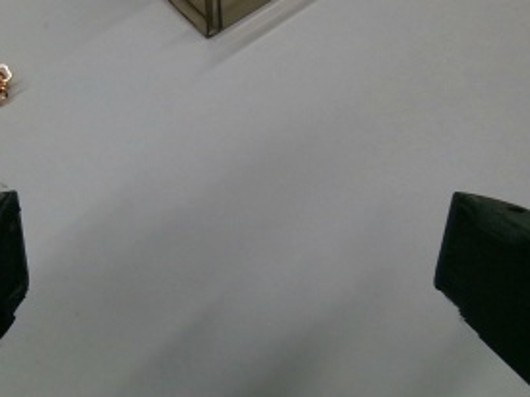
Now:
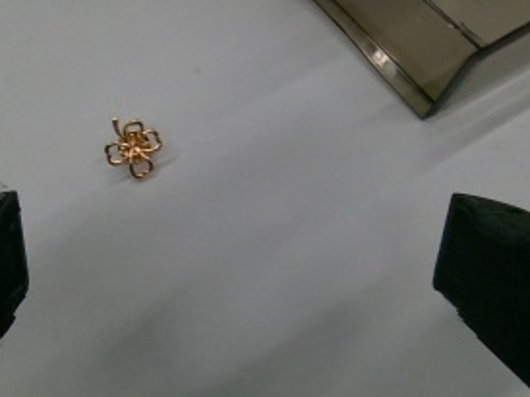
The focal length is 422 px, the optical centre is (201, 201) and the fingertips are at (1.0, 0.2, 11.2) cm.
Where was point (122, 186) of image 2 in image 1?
out of view
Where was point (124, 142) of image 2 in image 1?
out of view
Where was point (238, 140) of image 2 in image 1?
[75, 69]
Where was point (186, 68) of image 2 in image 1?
[36, 23]
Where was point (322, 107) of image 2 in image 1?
[135, 38]
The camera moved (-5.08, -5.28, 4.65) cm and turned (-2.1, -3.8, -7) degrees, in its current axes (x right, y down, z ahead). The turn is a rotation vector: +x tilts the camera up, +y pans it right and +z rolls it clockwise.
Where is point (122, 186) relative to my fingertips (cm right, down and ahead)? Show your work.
In image 1: out of view, so can't triangulate
Depth by eye ≈ 14.5 cm
Right of the camera = (x - centre x) · depth / focal length = (122 - 201) · 14.5 / 422 = -2.7 cm
Down from the camera = (y - centre y) · depth / focal length = (186 - 201) · 14.5 / 422 = -0.5 cm
Offset = (right, down, depth) - fingertips = (-2.7, -0.5, 14.5) - (1.0, 0.2, 11.2) = (-3.7, -0.7, 3.3) cm
Would the fingertips close on that exact spot? no
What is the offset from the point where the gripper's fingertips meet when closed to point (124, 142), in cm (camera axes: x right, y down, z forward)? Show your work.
In image 1: out of view, so can't triangulate
Depth by eye ≈ 14.4 cm
Right of the camera = (x - centre x) · depth / focal length = (124 - 201) · 14.4 / 422 = -2.6 cm
Down from the camera = (y - centre y) · depth / focal length = (142 - 201) · 14.4 / 422 = -2.0 cm
Offset = (right, down, depth) - fingertips = (-2.6, -2.0, 14.4) - (1.0, 0.2, 11.2) = (-3.6, -2.2, 3.2) cm
Would the fingertips close on that exact spot? no
